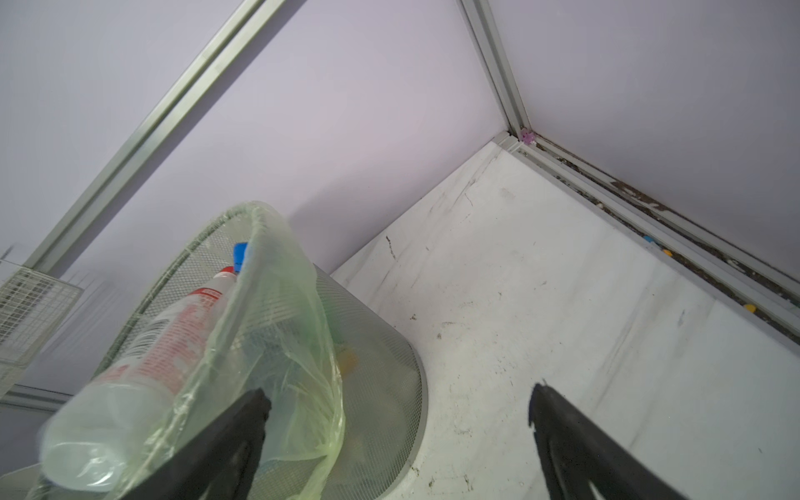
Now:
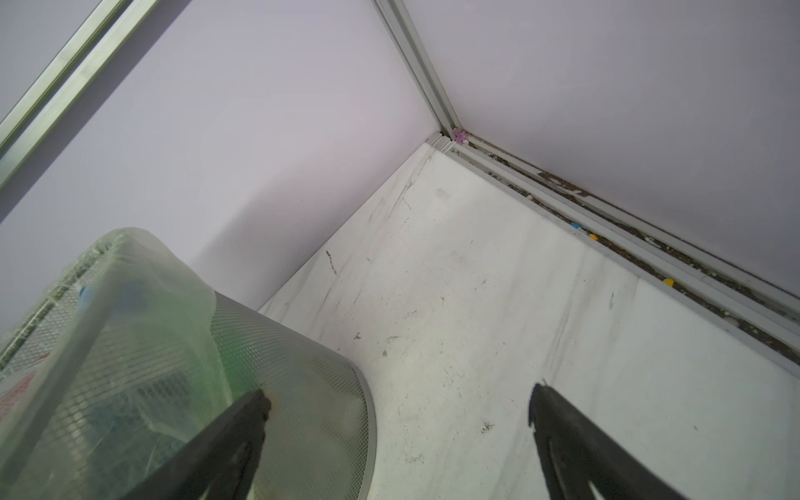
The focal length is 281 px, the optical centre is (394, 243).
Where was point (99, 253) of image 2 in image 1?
[227, 218]
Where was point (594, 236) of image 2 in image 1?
[668, 252]
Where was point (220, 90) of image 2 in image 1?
[314, 84]
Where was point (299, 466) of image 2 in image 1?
[369, 414]
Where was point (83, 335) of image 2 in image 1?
[251, 279]
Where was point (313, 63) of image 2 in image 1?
[396, 61]
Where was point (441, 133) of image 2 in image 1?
[509, 132]
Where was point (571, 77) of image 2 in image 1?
[665, 92]
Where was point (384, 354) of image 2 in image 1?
[438, 336]
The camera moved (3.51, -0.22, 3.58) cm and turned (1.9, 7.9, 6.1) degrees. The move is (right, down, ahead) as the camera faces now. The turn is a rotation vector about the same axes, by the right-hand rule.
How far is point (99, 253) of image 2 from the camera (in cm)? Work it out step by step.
Same point in image 1: (227, 218)
Lens distortion: small
With the camera's turn undone = (227, 218) rotated by (-1.9, -7.9, -6.1) degrees = (168, 247)
Shift in x = 168 - 99 = 69 px
Pixels from centre = 168 - 394 = -226 px
Depth = (focal length * move right - pixels from centre * move ahead) / shift = (281 * 3.51 - (-226) * 3.58) / 69 = (986.31 - (-809.08)) / 69 = 1795.39 / 69 = 26.0 cm
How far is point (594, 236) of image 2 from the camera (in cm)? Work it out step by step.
Same point in image 1: (668, 252)
Lens distortion: small
With the camera's turn undone = (668, 252) rotated by (-1.9, -7.9, -6.1) degrees = (601, 236)
Shift in x = 601 - 594 = 7 px, too small to triangulate
Depth by eye: about 31.9 cm
